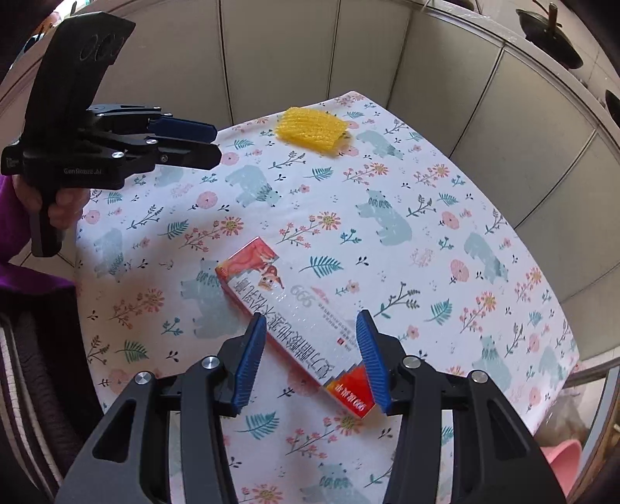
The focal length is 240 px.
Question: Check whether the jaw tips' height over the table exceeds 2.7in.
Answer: No.

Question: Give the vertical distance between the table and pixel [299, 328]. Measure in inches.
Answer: 0.9

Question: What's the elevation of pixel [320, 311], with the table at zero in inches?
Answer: 0.9

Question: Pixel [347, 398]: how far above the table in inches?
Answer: 0.9

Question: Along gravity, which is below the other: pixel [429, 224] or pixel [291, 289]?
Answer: pixel [429, 224]

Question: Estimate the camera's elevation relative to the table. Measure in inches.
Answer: 6.6

